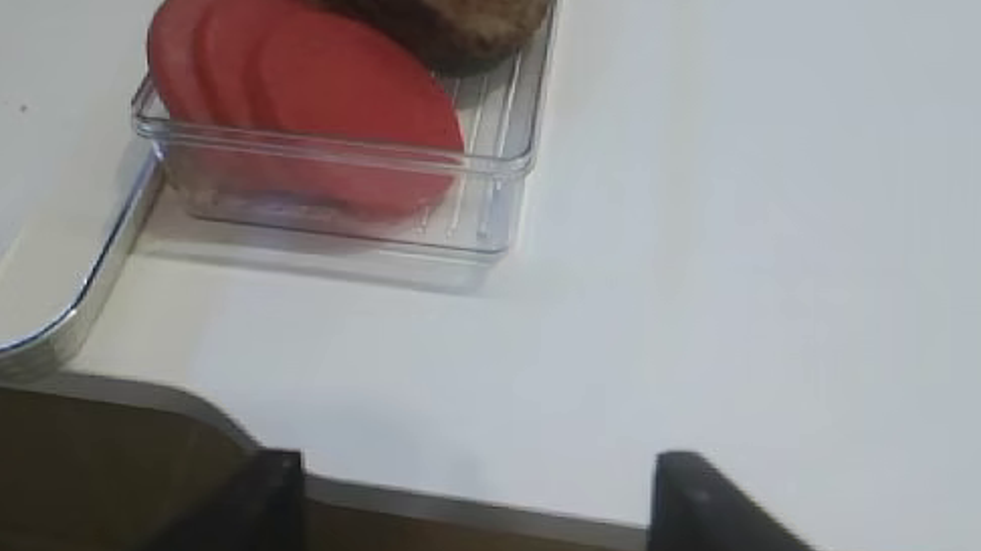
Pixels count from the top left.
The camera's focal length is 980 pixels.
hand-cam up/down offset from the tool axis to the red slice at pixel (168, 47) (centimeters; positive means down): -3.1
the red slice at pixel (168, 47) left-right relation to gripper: left
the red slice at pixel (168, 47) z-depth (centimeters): 33.4
